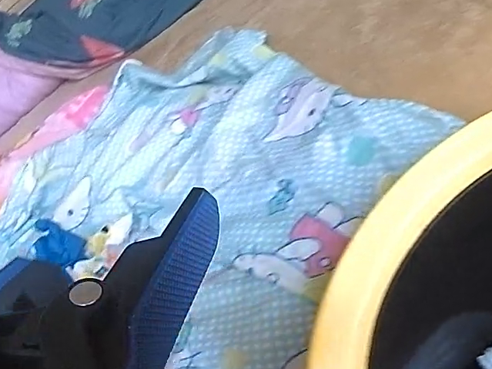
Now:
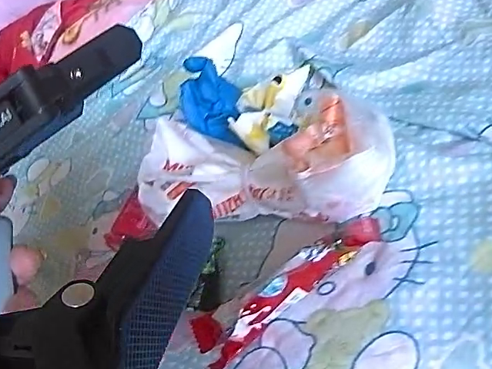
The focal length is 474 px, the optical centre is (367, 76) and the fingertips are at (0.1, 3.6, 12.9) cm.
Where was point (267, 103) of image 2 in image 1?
[98, 250]
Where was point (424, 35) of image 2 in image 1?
[211, 176]
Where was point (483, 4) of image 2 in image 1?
[255, 139]
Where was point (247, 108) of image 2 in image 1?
[91, 253]
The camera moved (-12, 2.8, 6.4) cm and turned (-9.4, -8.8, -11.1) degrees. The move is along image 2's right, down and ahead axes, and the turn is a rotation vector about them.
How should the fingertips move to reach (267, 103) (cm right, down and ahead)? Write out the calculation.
Same point in image 1: (98, 250)
Lens distortion: too large to triangulate
Depth ≈ 30.8 cm
Right of the camera = (x - centre x) * depth / focal length = (267 - 367) * 30.8 / 474 = -6.5 cm
Down from the camera = (y - centre y) * depth / focal length = (103 - 76) * 30.8 / 474 = 1.8 cm
Offset = (right, down, depth) - fingertips = (-6.5, 1.8, 30.8) - (0.1, 3.6, 12.9) = (-6.6, -1.8, 17.9) cm
Between the fingers? no
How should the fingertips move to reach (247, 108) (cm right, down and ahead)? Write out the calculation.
Same point in image 1: (91, 253)
Lens distortion: too large to triangulate
Depth ≈ 33.4 cm
Right of the camera ≈ -8.6 cm
Down from the camera ≈ 2.3 cm
Offset = (right, down, depth) - fingertips = (-8.6, 2.3, 33.4) - (0.1, 3.6, 12.9) = (-8.7, -1.3, 20.5) cm
Between the fingers? no
